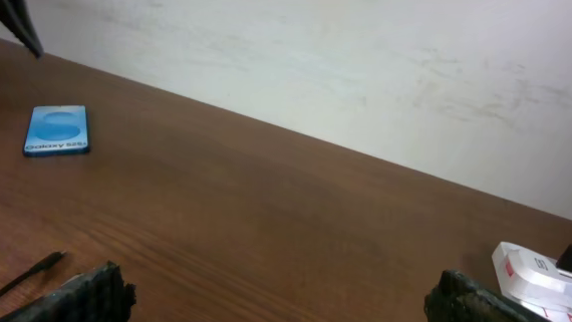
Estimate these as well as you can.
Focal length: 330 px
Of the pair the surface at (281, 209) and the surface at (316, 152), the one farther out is the surface at (316, 152).
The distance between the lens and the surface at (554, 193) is 0.551 m.
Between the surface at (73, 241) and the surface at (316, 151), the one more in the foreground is the surface at (73, 241).
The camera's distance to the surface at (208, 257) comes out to 0.331 m.
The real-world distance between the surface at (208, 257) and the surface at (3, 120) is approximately 0.414 m.
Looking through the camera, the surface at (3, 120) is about 0.486 m away.
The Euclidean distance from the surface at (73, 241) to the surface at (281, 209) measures 0.232 m.
